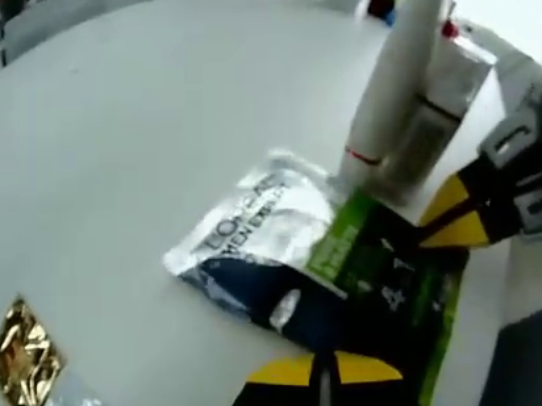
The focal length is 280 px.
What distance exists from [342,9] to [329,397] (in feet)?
3.364

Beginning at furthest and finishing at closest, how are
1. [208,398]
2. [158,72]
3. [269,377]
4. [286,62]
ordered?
1. [286,62]
2. [158,72]
3. [208,398]
4. [269,377]

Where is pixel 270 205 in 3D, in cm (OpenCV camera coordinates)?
(0.0, 0.2, 16.9)

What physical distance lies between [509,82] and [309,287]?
1.923 m

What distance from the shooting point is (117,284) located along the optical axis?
0.134 metres

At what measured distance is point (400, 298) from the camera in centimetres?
13.3

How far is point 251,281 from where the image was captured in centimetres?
13.6

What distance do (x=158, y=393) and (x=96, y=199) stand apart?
0.437ft

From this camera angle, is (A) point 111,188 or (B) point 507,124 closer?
(B) point 507,124

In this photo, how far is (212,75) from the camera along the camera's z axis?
0.295 m

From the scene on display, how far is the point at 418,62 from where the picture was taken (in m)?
0.111

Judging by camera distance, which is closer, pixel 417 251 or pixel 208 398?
pixel 208 398

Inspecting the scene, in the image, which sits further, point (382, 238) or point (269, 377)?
point (382, 238)

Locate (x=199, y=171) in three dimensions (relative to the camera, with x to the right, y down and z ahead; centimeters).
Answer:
(-5.1, -2.3, 19.2)

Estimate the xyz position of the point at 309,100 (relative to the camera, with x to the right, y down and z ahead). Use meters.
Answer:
(0.037, -0.106, 0.271)

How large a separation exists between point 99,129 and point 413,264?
281 millimetres

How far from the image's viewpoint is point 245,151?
20.8cm

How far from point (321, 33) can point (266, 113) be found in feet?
1.180

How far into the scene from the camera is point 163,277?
13.9cm

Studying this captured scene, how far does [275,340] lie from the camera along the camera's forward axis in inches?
4.82

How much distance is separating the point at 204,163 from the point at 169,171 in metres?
0.026

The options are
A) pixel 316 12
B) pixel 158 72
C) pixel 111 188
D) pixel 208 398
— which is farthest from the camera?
pixel 316 12

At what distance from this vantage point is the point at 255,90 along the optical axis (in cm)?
27.6
